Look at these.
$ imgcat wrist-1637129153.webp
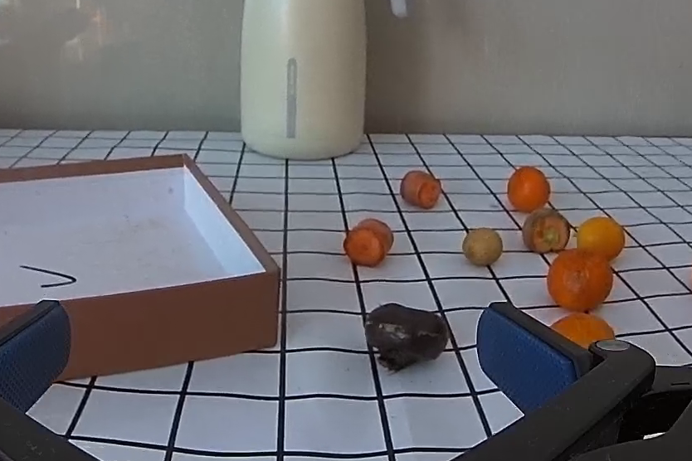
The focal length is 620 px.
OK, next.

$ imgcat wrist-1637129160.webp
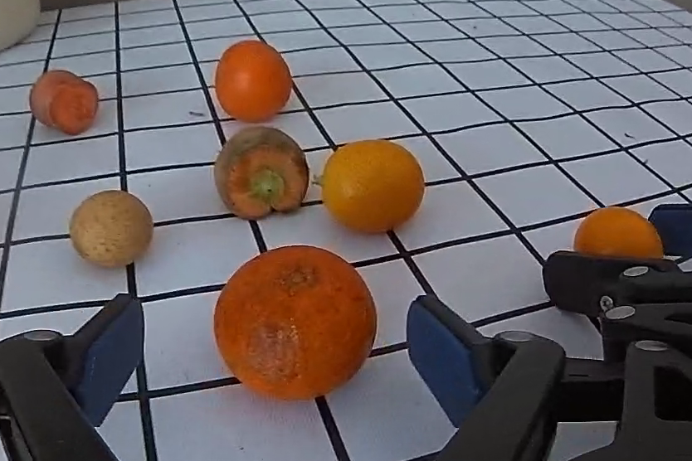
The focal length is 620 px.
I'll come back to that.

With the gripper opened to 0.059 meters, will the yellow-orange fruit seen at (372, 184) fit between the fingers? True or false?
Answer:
True.
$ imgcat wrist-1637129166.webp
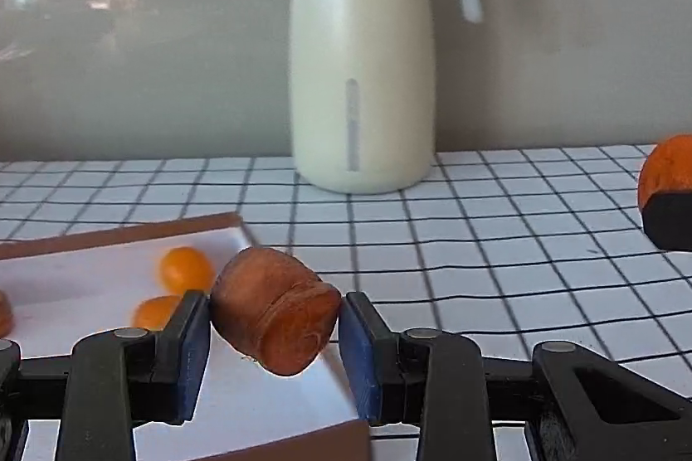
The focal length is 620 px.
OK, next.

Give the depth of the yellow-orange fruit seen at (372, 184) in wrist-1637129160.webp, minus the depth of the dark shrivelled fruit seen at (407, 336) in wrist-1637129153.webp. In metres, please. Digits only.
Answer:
-0.081
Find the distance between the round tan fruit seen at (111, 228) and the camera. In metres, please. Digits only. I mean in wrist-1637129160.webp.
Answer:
0.202
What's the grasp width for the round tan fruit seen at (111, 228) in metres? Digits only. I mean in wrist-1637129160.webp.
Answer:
0.030
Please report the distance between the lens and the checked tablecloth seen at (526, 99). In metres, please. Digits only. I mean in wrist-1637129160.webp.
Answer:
0.329
